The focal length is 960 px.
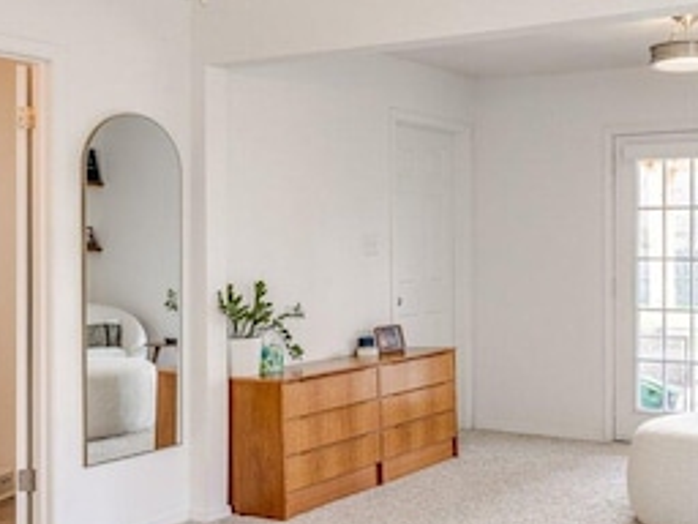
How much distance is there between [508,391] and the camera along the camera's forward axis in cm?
647

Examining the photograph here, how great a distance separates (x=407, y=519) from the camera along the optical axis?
445 centimetres

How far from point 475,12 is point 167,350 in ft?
6.89

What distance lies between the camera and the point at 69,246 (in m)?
4.29

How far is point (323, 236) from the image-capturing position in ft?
17.7

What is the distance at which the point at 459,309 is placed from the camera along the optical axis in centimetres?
651

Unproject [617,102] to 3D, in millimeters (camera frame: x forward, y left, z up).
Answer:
(5915, -1708, 1022)

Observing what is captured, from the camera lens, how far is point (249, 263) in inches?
196

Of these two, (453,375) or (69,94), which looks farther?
(453,375)

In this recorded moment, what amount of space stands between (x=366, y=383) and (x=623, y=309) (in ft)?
6.21

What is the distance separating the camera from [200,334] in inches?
186

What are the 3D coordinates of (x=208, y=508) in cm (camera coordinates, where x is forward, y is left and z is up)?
(472, 62, -115)

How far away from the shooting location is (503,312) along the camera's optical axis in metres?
6.47

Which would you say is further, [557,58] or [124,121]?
[557,58]

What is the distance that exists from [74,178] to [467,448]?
288cm

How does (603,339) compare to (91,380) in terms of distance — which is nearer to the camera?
(91,380)

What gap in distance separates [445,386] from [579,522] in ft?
5.14

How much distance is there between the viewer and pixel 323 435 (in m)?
4.80

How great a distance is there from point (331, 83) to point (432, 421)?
1990 mm

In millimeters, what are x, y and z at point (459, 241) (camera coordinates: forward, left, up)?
(6500, -761, 139)

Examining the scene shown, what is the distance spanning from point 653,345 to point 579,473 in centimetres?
116
